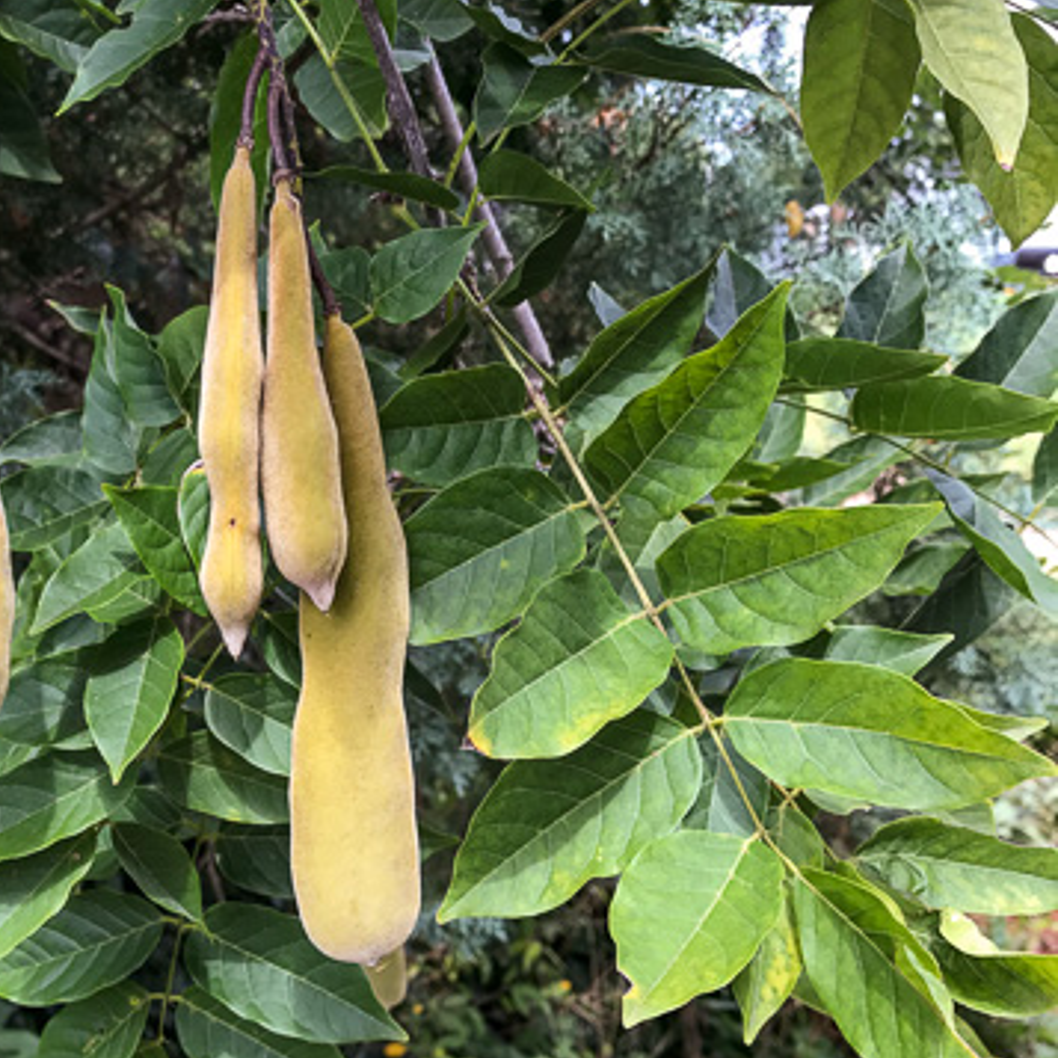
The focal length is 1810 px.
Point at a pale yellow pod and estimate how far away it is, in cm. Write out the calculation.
Location: (357, 706)
Endpoints: (351, 333), (357, 961)
Size in the image = sqrt((357 - 351)**2 + (961 - 333)**2) = 628 px
Actual size ~ 14.5 cm
Depth = focal length * actual size / size in the image = 1810 * 14.5 / 628 = 41.8 cm
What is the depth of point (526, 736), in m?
0.438
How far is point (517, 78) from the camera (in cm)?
55.6
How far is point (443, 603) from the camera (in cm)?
47.3
